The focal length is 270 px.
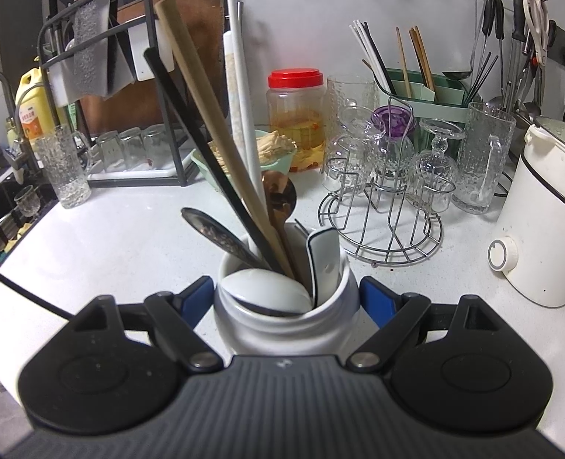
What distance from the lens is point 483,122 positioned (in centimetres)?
26.5

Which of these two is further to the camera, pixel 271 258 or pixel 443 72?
pixel 443 72

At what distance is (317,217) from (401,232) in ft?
0.366

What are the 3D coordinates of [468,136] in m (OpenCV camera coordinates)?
(0.261, -0.127, 0.300)

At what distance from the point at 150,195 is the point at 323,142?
0.318 meters

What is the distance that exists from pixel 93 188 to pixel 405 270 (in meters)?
0.594

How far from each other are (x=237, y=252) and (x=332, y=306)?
0.047 meters

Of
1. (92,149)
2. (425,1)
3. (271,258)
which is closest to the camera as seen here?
(271,258)

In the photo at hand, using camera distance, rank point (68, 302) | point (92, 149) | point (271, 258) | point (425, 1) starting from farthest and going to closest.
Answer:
point (92, 149) > point (425, 1) > point (68, 302) > point (271, 258)

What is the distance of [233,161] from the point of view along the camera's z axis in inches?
3.88

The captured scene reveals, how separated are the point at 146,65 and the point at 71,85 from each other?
0.198 meters

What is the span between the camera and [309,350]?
0.106 meters

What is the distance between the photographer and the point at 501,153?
0.827 feet

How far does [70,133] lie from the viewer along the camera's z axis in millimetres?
391

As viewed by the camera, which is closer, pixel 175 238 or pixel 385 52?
pixel 175 238

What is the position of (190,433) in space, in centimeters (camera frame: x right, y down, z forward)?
(-1.6, 3.6, 3.6)

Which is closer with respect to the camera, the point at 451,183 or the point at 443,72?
the point at 451,183

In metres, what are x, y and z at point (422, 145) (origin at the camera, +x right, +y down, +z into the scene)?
(0.178, -0.104, 0.303)

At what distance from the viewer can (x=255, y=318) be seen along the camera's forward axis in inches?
4.03

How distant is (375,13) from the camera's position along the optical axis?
0.343 meters

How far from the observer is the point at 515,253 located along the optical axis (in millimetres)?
222

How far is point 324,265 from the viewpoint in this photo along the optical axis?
0.118 meters

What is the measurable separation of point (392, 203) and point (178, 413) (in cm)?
36.8
